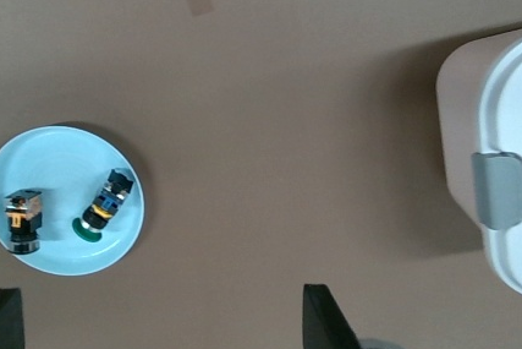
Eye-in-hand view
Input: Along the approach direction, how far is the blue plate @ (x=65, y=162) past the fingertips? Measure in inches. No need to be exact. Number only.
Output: 15
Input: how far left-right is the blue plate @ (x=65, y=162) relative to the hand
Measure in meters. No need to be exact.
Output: left by 0.14
